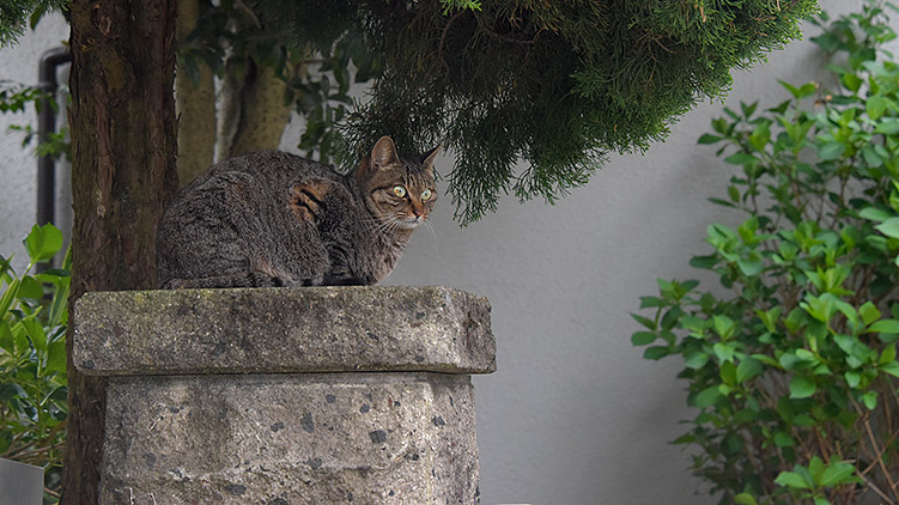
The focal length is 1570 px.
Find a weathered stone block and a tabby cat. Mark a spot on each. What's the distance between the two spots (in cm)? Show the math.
Weathered stone block: at (283, 333), depth ~ 198.9 cm
Tabby cat: at (295, 220), depth ~ 218.5 cm
Gap in the image plane ~ 13.3 cm
Depth gap = 218.5 - 198.9 = 19.6 cm
Total distance = sqrt(gap in the image plane**2 + depth gap**2) = sqrt(13.3**2 + 19.6**2) = 23.7 cm
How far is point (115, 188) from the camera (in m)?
2.345
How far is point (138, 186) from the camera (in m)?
2.350
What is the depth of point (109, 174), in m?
2.342
